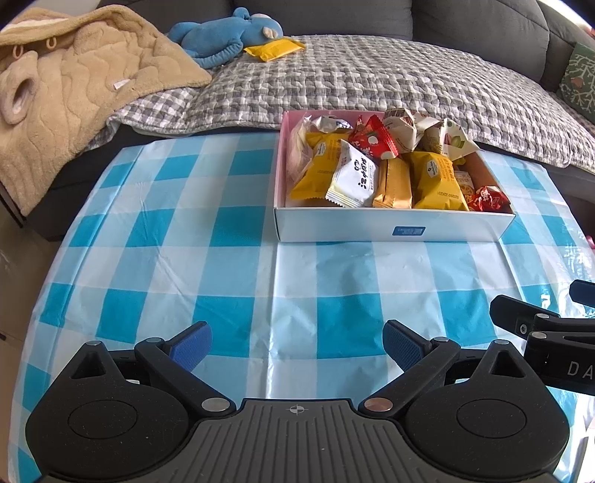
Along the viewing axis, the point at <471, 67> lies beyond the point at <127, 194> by 16.4 centimeters.
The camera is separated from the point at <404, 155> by 29.7 centimeters.
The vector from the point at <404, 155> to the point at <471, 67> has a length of 54.2 centimeters.
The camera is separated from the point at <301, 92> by 38.1 centimeters.
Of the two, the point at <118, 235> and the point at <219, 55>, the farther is the point at <219, 55>.
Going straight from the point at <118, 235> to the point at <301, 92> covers 33.6 centimeters.
